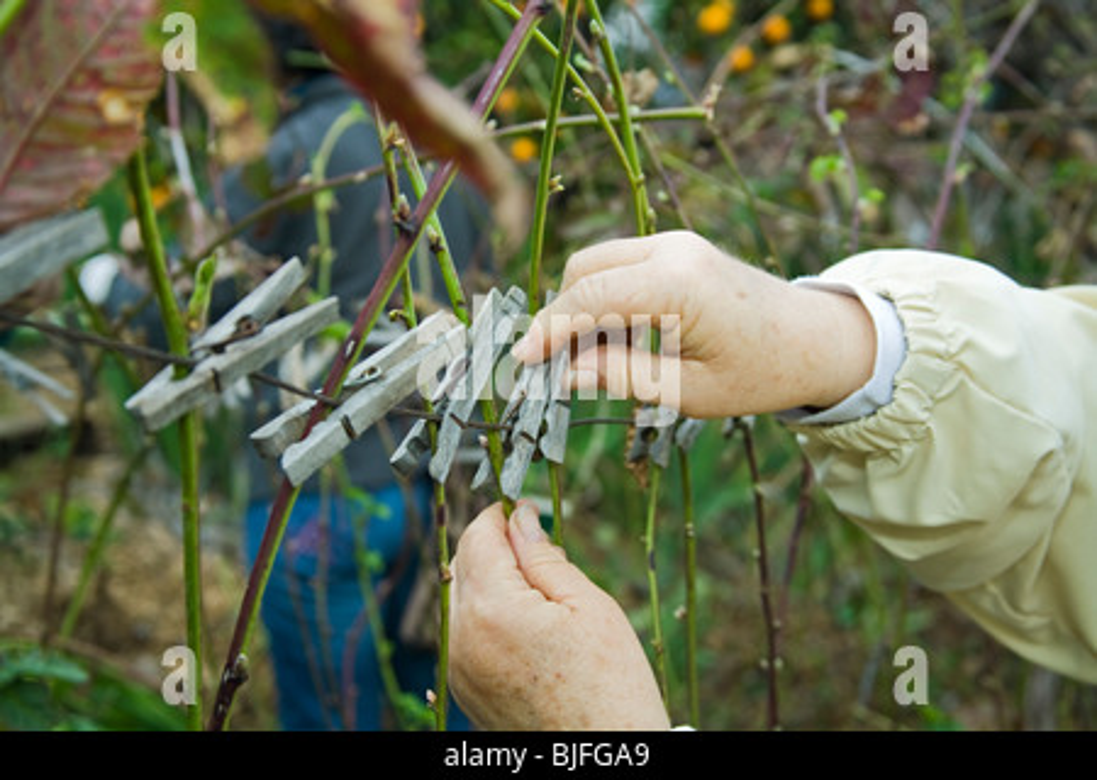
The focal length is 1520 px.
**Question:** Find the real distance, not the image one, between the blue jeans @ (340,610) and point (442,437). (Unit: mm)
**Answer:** Roughly 1418 mm.

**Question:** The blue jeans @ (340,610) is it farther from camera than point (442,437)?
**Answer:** Yes.

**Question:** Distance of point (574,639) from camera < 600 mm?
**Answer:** No.

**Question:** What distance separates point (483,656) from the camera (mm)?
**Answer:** 1241 mm from the camera.

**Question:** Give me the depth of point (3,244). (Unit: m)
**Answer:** Close to 0.945 m.

